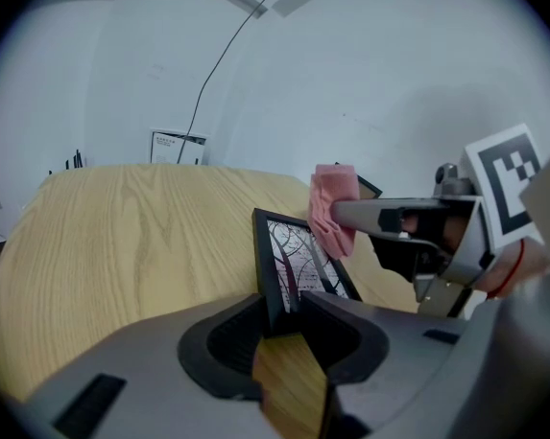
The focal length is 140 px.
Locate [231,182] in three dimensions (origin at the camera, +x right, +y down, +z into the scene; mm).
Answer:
(-83, -71, 266)

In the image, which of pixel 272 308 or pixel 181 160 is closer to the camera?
pixel 272 308

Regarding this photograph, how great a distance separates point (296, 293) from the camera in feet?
0.396

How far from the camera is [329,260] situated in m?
0.179

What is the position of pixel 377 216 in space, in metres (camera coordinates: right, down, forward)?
(0.084, -0.003, 0.104)

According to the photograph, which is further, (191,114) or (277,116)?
(191,114)

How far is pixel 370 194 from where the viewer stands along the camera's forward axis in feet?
1.074

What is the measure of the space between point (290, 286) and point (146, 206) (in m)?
0.181

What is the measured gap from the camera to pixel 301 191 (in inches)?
15.40

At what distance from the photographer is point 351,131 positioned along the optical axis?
341 mm

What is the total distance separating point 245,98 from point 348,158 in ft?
2.164

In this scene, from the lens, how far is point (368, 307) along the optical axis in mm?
64

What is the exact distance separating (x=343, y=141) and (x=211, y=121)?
2.309ft

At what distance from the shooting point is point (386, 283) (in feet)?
0.671

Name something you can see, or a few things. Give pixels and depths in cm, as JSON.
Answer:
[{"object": "pink cloth", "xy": [322, 196], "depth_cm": 15.7}]

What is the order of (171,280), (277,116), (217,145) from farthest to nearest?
1. (217,145)
2. (277,116)
3. (171,280)

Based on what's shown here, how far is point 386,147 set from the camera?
0.289 metres

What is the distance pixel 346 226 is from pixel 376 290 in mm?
137
